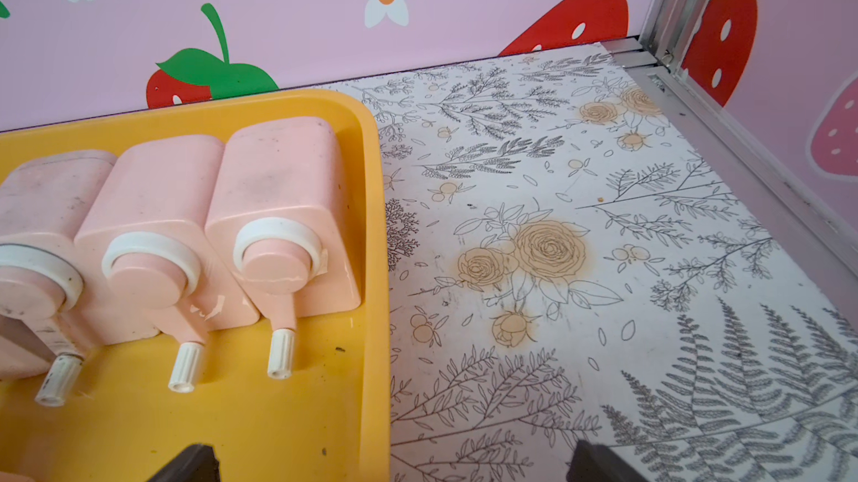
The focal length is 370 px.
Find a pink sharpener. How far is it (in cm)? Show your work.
Location: (278, 210)
Edge pixels: (222, 256), (343, 241)
Size in the image = √((343 − 222)² + (256 − 241)²) = 122 px
Actual size ≈ 5.0 cm
Distance = focal length × actual size / size in the image = 370 × 5.0 / 122 = 15.2 cm
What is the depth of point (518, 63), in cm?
34.9
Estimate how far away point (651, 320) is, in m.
0.185
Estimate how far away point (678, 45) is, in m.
0.366
